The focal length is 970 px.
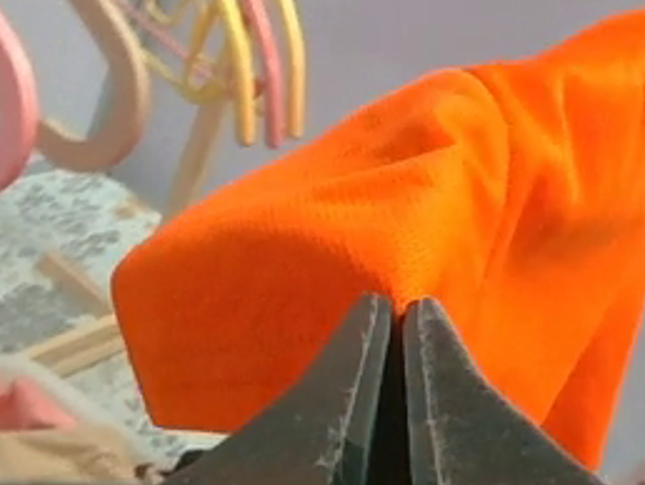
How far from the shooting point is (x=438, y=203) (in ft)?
0.588

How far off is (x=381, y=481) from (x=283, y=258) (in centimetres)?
7.3

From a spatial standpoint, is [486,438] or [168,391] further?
[168,391]

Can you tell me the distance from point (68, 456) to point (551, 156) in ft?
1.740

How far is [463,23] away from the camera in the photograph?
1.007m

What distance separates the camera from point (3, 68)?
377 millimetres

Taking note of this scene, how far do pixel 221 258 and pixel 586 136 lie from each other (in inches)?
3.89

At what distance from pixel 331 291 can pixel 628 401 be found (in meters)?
0.917

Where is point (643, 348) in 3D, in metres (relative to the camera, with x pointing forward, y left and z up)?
(0.986, -0.333, -0.110)

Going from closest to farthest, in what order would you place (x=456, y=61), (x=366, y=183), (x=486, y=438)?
(x=486, y=438)
(x=366, y=183)
(x=456, y=61)

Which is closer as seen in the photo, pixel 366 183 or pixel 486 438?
pixel 486 438

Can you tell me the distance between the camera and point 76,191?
1183 millimetres

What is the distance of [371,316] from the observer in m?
0.135

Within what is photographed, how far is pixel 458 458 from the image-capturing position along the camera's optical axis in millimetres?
86

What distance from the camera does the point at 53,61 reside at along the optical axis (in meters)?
1.159

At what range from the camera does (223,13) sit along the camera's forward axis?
502mm

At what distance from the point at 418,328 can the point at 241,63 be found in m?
0.393

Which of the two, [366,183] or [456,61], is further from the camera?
[456,61]

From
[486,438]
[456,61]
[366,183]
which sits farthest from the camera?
[456,61]

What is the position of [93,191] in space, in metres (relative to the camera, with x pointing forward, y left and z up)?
(1.197, 0.273, 0.063)

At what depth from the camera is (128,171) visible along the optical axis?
1.301 m

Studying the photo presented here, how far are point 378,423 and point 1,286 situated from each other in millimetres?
946

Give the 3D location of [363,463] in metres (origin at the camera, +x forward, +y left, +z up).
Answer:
(0.088, -0.004, -0.020)
